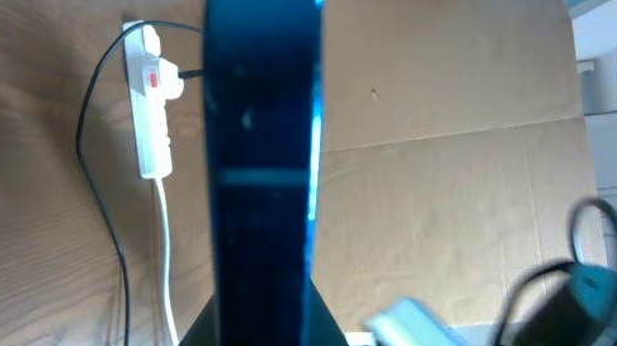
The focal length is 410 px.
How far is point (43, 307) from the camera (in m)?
0.330
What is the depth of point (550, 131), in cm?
83.5
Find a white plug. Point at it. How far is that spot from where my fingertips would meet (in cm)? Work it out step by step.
Where the fingertips would meet: pixel (267, 293), depth ≈ 9.5 cm
White plug: pixel (155, 83), depth ≈ 51.1 cm
Forward = object depth − fingertip depth = 51.1 − 9.5 = 41.6 cm
Right of the fingertips ≈ -14.3 cm
Down from the fingertips ≈ -11.4 cm
Straight-line distance = √(forward² + right² + down²) = √(41.6² + (-14.3)² + (-11.4)²) = 45.4 cm
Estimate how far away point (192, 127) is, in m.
0.778
